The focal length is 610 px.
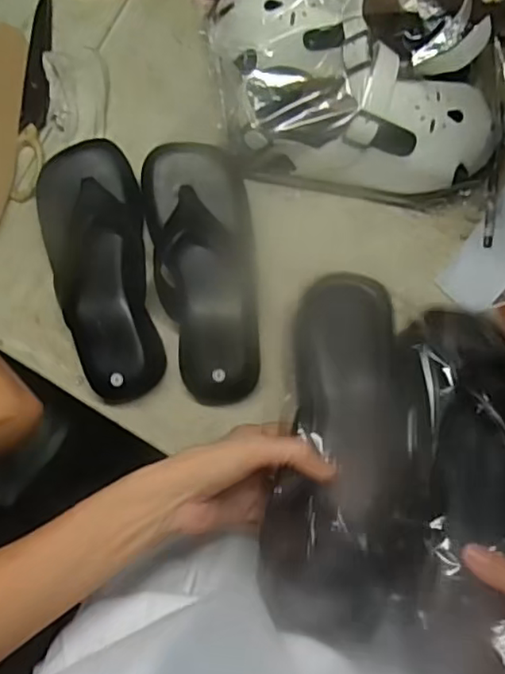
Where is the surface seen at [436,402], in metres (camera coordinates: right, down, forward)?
(0.117, 0.042, 0.388)

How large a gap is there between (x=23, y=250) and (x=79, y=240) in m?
0.093

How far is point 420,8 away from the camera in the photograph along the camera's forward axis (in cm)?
50.5

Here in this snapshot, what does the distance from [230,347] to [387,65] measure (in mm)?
271

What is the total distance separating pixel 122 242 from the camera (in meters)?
0.566

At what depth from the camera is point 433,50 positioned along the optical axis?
0.511 m

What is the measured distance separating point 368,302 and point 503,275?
222 millimetres

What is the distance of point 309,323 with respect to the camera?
43.3cm

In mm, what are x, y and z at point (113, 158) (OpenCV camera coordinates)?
(-133, -170, 583)

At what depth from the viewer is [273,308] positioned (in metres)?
0.571

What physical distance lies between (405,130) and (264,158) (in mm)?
126

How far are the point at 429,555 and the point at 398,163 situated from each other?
33.1cm

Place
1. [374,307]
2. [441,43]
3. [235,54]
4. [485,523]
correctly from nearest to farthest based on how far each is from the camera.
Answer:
[485,523] < [374,307] < [441,43] < [235,54]

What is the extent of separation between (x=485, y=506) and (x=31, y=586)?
275mm

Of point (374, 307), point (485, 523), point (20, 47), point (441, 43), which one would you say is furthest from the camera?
point (20, 47)

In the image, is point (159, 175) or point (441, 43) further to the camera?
point (159, 175)

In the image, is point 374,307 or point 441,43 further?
point 441,43

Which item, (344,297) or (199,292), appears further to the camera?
(199,292)

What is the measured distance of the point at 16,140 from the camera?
61.0 centimetres

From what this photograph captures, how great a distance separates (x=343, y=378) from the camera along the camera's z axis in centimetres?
41.7

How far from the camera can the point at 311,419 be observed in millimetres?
405

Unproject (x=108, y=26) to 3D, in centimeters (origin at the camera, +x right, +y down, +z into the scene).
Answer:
(-14.7, -31.5, 62.6)

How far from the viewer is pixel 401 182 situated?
552 mm
